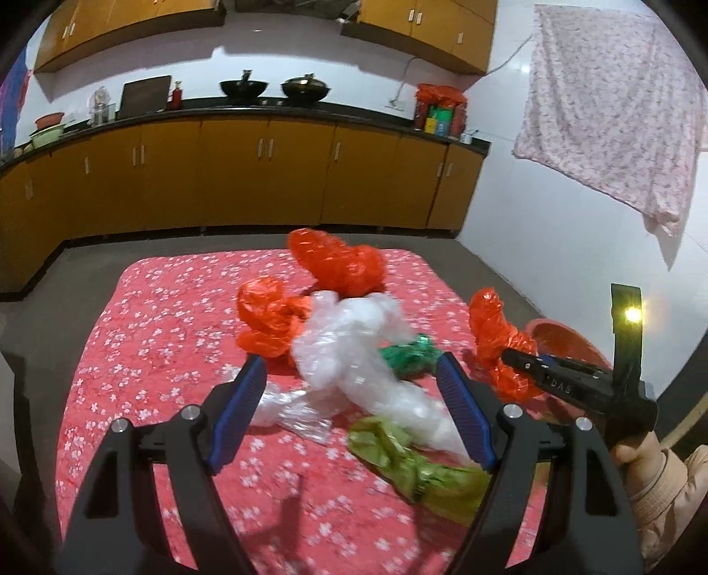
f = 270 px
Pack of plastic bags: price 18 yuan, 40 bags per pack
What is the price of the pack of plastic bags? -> 18 yuan
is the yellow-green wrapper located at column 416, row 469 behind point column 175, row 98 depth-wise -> no
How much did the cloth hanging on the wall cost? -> I can't tell what the hanging cloth cost from the photo.
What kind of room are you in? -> It looks like a kitchen, with cabinets and a long curved counter.
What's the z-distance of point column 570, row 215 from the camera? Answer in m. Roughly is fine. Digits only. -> 1.2
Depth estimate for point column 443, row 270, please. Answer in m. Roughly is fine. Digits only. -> 1.6
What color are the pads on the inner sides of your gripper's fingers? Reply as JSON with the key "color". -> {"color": "blue"}
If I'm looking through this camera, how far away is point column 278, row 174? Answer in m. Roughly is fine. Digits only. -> 1.4
